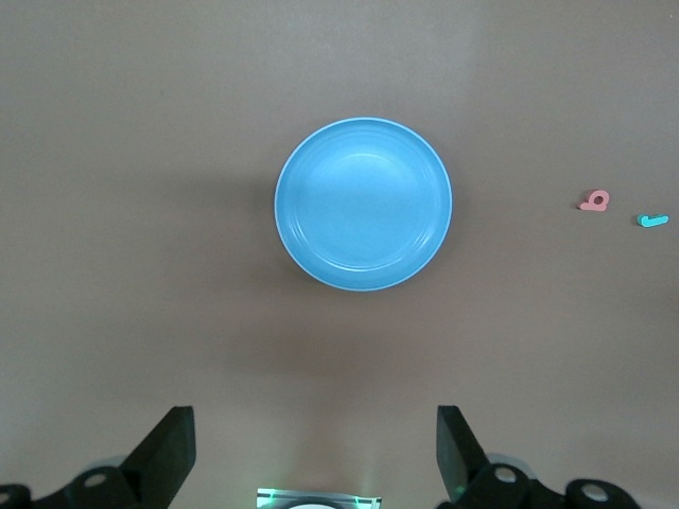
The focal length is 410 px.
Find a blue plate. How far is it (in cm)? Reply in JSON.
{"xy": [364, 204], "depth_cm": 47.6}
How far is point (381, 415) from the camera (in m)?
0.584
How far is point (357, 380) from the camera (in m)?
0.563
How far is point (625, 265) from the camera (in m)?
0.517
